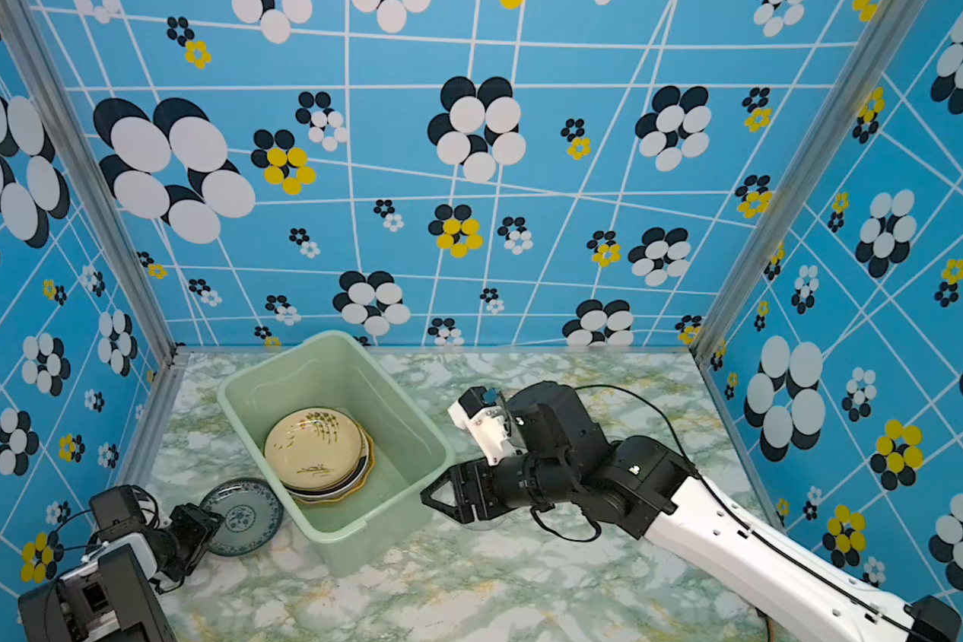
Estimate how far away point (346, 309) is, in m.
1.193
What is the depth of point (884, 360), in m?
0.794
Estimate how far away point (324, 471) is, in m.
0.995
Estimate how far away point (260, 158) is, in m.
0.942
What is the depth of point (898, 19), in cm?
74.8
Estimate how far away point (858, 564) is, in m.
0.846
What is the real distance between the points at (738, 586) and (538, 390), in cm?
23.9
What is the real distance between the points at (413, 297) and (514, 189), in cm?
30.3
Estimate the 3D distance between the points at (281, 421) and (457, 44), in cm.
67.2
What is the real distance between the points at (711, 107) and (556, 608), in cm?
82.3
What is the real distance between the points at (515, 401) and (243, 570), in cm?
58.1
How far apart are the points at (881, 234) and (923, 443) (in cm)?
30.4
